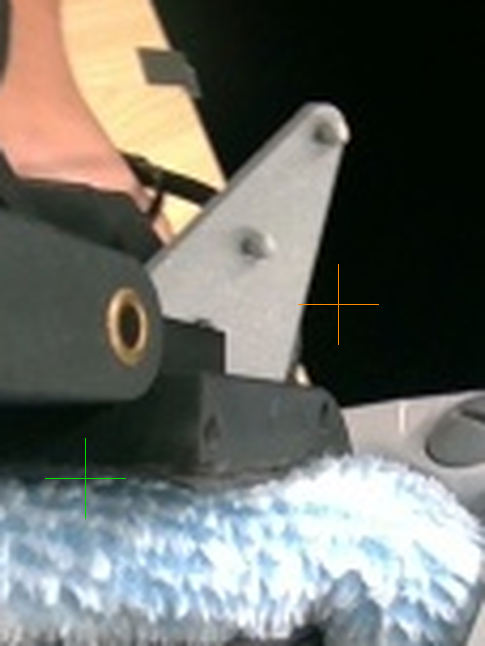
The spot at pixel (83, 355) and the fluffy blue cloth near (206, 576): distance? About 28 millimetres
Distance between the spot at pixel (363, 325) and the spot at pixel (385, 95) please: About 355 millimetres
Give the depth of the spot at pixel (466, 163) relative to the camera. About 1267 millimetres
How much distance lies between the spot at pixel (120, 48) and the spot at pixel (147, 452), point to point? About 516 millimetres
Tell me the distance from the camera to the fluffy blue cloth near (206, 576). About 84 millimetres
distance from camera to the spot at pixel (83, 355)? About 67 millimetres
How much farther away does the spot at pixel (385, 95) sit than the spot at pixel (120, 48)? About 718 millimetres
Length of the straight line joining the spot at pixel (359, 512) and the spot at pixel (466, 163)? About 1234 millimetres
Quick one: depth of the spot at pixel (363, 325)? About 1457 millimetres
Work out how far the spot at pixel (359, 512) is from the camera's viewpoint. About 90 millimetres
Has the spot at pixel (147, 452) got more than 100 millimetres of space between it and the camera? No
